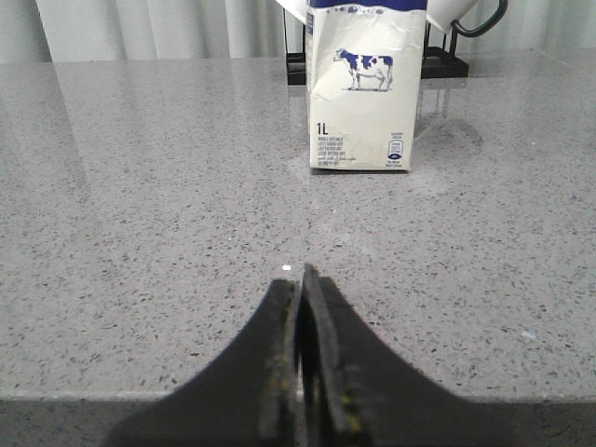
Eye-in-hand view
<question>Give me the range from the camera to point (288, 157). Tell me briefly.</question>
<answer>Maybe 367 mm.</answer>
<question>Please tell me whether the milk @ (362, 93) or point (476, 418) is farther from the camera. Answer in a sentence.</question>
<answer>The milk @ (362, 93) is farther.</answer>
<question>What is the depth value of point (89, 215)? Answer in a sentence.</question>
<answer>I'd say 296 mm.</answer>
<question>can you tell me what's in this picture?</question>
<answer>a white and blue 1l carton with a cow on it stands on a speckled grey surface, with a white object on something black behind it and a dark, blurry gripper in front.</answer>
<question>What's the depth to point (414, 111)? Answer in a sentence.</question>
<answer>The depth is 309 mm.</answer>
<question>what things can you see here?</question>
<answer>a carton, a speckled grey counter, a white object with a black handle, a dark gripper</answer>
